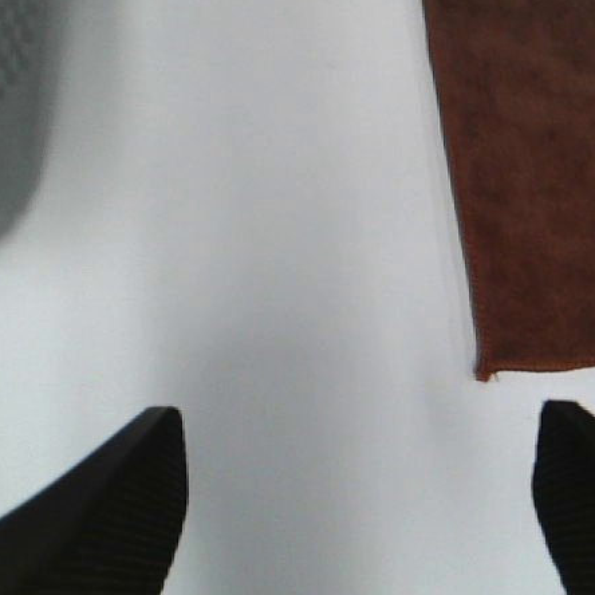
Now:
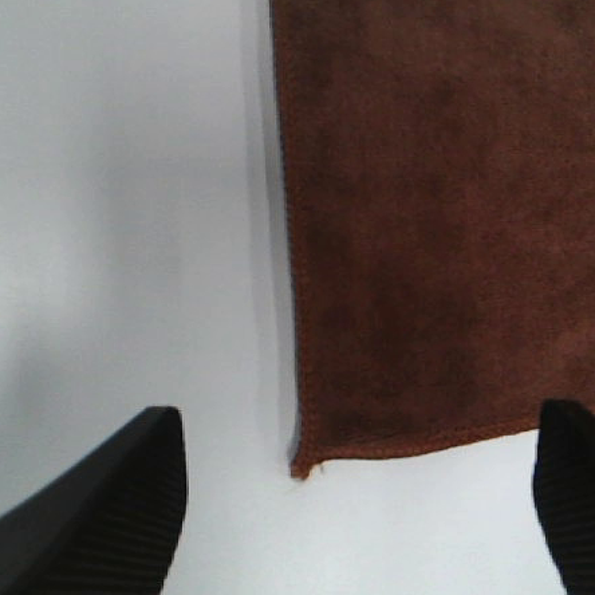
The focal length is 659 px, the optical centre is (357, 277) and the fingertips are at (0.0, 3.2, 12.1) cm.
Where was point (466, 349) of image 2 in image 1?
[590, 299]
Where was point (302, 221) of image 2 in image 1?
[467, 215]
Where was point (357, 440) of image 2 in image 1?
[519, 358]
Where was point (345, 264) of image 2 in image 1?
[498, 242]
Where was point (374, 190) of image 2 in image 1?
[512, 195]
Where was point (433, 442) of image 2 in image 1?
[575, 362]
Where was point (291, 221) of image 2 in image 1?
[460, 216]
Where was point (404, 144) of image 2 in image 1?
[527, 166]
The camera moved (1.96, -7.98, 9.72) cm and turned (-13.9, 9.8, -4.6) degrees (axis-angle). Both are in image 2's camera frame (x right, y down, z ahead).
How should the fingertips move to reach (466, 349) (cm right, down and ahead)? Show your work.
Same point in image 1: (590, 299)
Lens distortion: small
Corrected for the turn = (590, 299) rotated by (13.9, -9.8, 4.6) degrees = (476, 153)
Disparity in y = 153 - 349 = -196 px
Pixels from centre = 153 - 277 = -124 px
Depth = (focal length · move down - pixels from centre · move ahead) / disparity = (659 · (-7.98) - (-124) · 9.72) / (-196) = (-5258.82 - (-1205.28)) / (-196) = -4053.54 / (-196) = 20.7 cm
Right of the camera = (x - centre x) · depth / focal length = (466 - 357) · 20.7 / 659 = 3.4 cm
Down from the camera = (y - centre y) · depth / focal length = (349 - 277) · 20.7 / 659 = 2.3 cm
Offset = (right, down, depth) - fingertips = (3.4, 2.3, 20.7) - (0.0, 3.2, 12.1) = (3.4, -0.9, 8.6) cm
Between the fingers? no
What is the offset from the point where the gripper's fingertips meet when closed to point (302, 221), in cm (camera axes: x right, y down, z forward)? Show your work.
Same point in image 1: (467, 215)
Lens distortion: small
Corrected for the turn = (467, 215) rotated by (13.9, -9.8, 4.6) degrees = (367, 54)
Disparity in y = 54 - 221 = -167 px
Pixels from centre = 54 - 277 = -223 px
Depth = (focal length · move down - pixels from centre · move ahead) / disparity = (659 · (-7.98) - (-223) · 9.72) / (-167) = (-5258.82 - (-2167.56)) / (-167) = -3091.26 / (-167) = 18.5 cm
Right of the camera = (x - centre x) · depth / focal length = (302 - 357) · 18.5 / 659 = -1.5 cm
Down from the camera = (y - centre y) · depth / focal length = (221 - 277) · 18.5 / 659 = -1.6 cm
Offset = (right, down, depth) - fingertips = (-1.5, -1.6, 18.5) - (0.0, 3.2, 12.1) = (-1.5, -4.8, 6.4) cm
Between the fingers? no
